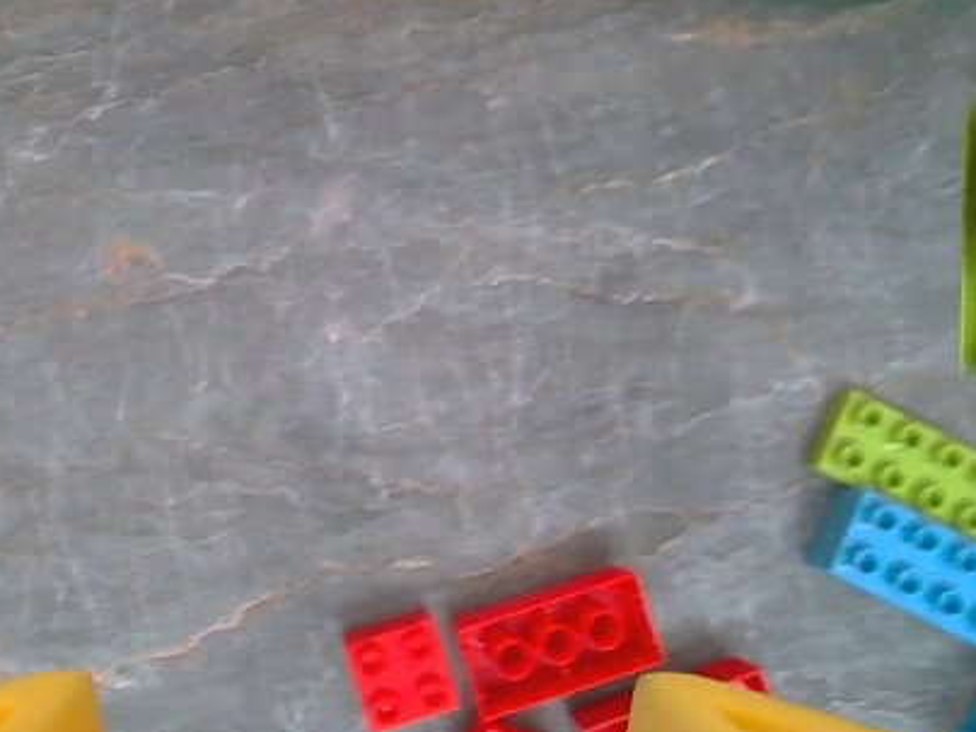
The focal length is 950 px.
Were the photo reflected across its horizontal midline, where would the lime green brick seen at [880, 448] end up, left or right?
a. right
b. left
Answer:
a. right
Would nudging the camera rightward bring the lime green brick seen at [880, 448] closer to the middle of the view?
a. no
b. yes
Answer:
b. yes
